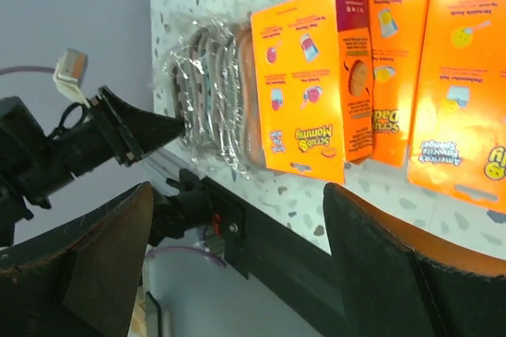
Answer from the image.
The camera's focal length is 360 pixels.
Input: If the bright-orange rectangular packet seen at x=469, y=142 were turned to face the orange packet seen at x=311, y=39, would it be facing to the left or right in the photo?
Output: left
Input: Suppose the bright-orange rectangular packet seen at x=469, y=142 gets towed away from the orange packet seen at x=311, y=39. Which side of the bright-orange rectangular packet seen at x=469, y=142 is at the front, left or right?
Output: right
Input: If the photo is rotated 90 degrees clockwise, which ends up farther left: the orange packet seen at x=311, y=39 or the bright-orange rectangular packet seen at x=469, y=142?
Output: the bright-orange rectangular packet
